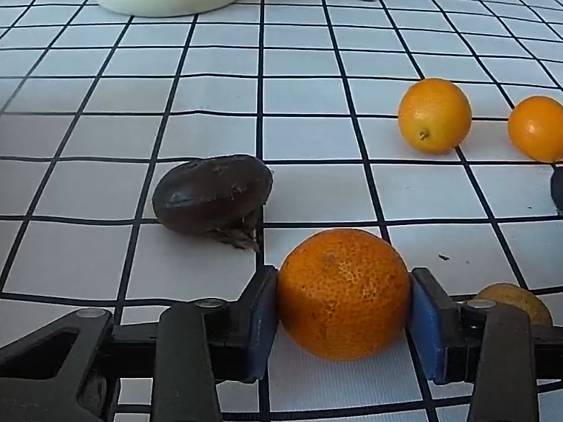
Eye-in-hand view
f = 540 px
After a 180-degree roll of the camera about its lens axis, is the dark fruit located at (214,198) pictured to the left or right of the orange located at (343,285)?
right

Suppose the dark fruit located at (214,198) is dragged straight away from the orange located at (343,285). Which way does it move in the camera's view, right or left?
left

